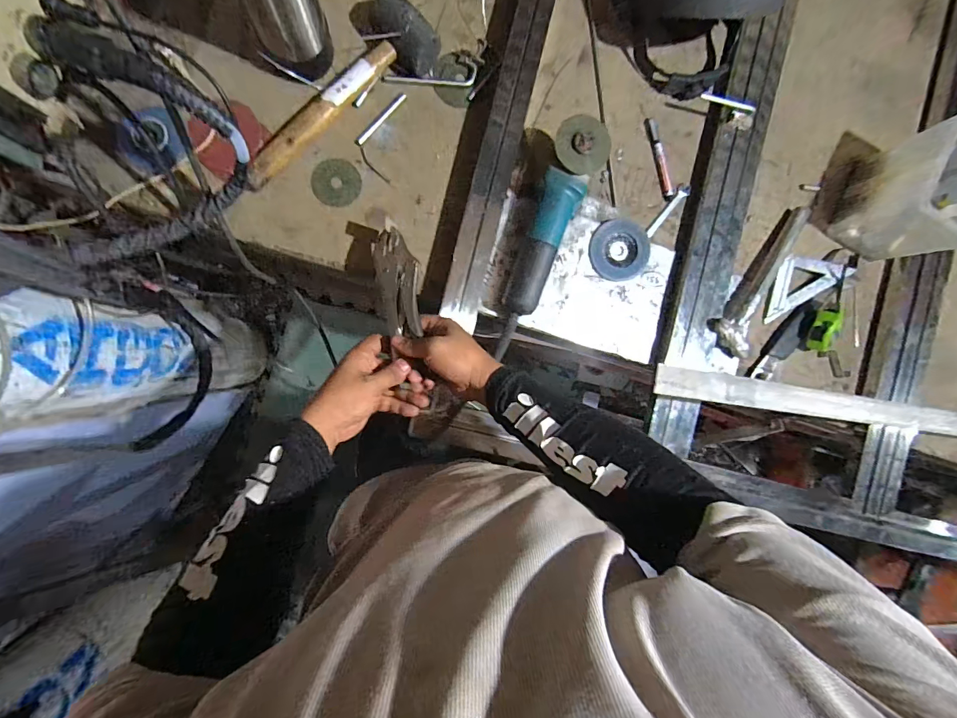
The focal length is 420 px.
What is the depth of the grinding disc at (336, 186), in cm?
61.2
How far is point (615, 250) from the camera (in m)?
0.663
